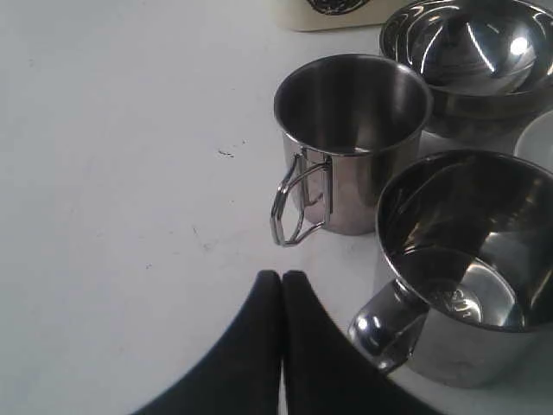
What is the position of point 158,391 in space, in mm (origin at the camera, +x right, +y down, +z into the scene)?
(-55, 95, 201)

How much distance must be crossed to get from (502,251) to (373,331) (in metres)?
0.101

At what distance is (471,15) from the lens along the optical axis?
0.306 meters

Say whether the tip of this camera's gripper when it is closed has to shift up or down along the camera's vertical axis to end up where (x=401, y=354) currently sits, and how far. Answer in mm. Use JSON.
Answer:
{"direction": "down", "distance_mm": 32}

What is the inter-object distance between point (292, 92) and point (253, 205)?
0.075m

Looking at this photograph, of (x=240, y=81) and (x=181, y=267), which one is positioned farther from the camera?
(x=240, y=81)

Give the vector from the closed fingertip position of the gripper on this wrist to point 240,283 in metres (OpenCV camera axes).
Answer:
(-0.021, 0.020, 0.114)

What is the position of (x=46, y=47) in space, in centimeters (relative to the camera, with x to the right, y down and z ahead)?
(-23.7, -14.5, 44.5)

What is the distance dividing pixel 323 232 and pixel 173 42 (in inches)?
10.88

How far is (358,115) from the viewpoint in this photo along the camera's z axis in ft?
0.923

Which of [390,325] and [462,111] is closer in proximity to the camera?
[390,325]

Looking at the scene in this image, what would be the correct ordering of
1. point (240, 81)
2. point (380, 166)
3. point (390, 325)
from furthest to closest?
point (240, 81) → point (380, 166) → point (390, 325)

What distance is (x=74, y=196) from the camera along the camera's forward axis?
11.55 inches

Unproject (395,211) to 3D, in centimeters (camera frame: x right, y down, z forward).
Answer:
(5.4, 1.0, 19.1)

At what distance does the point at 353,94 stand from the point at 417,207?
98 millimetres

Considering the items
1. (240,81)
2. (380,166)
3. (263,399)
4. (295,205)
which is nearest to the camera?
(263,399)

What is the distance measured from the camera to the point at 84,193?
0.294m

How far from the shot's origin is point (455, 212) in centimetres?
20.8

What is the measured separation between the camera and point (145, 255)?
0.253 metres

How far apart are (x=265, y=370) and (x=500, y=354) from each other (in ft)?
0.400

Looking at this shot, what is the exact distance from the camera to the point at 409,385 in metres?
0.192

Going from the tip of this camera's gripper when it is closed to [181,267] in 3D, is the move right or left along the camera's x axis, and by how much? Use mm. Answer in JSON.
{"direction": "left", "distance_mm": 55}

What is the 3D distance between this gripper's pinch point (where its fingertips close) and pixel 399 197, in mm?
91

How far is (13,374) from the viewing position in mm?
214

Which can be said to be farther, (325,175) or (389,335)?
(325,175)

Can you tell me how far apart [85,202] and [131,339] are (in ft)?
0.363

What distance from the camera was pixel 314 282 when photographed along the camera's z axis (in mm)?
230
